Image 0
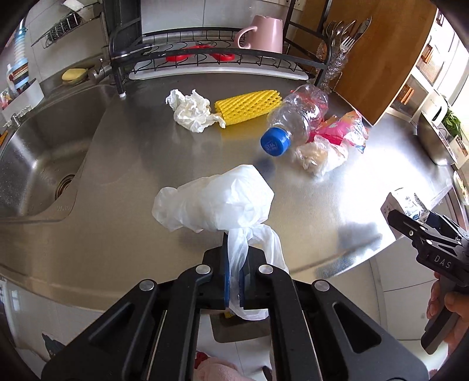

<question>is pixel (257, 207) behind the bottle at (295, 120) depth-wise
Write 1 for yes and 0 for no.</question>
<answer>0</answer>
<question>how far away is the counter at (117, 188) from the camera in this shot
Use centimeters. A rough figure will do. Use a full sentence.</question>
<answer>The z-distance from the camera to the counter at (117, 188) is 17 centimeters.</answer>
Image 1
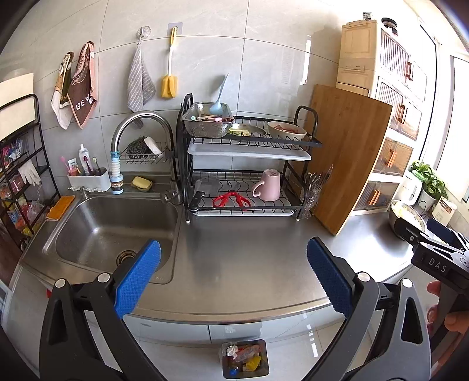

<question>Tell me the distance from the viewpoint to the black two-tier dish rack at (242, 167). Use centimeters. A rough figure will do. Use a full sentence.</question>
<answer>The black two-tier dish rack at (242, 167) has a depth from the camera of 79 centimeters.</answer>
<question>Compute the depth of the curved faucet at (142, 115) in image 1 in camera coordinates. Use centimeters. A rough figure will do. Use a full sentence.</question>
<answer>The z-distance from the camera to the curved faucet at (142, 115) in image 1 is 45 centimeters.</answer>
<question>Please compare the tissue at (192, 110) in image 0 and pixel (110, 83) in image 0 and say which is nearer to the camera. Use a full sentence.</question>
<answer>For the tissue at (192, 110) in image 0 versus pixel (110, 83) in image 0, closer to the camera is the tissue at (192, 110) in image 0.</answer>
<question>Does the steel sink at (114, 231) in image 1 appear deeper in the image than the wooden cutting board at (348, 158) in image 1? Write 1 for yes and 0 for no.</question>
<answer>1</answer>
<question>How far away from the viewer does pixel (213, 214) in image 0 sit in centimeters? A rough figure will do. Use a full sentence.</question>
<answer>In camera coordinates, pixel (213, 214) in image 0 has a depth of 10 centimeters.</answer>
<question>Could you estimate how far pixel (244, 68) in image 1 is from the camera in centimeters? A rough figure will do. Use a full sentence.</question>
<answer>Relative to the camera, pixel (244, 68) in image 1 sits at a depth of 56 centimeters.</answer>
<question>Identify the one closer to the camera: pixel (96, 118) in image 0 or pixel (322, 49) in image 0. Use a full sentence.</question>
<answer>Of pixel (96, 118) in image 0 and pixel (322, 49) in image 0, nearest the camera position is pixel (322, 49) in image 0.</answer>
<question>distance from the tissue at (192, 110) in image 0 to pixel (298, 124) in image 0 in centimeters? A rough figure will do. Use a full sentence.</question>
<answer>The distance separating the tissue at (192, 110) in image 0 and pixel (298, 124) in image 0 is roughly 13 centimeters.</answer>
